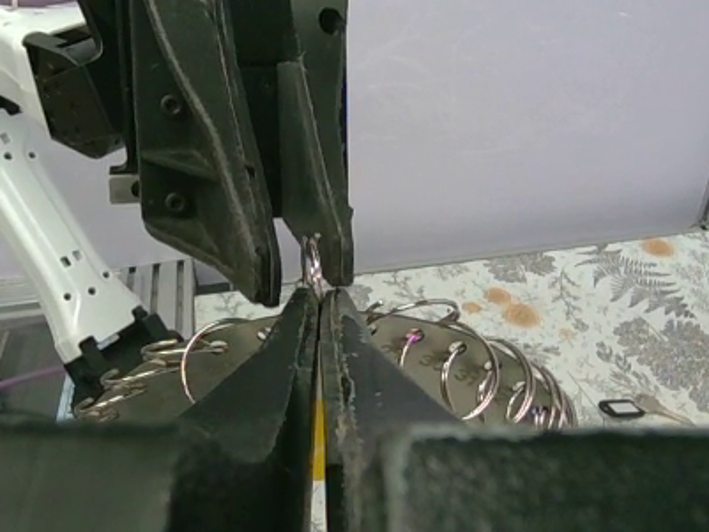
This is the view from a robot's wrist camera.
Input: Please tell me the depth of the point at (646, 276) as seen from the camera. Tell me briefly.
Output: Its depth is about 84.0 cm.
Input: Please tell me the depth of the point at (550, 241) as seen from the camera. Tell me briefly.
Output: Its depth is about 96.9 cm.
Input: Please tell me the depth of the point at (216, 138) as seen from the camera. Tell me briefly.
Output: Its depth is about 16.7 cm.
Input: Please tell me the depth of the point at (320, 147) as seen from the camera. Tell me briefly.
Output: Its depth is about 17.5 cm.
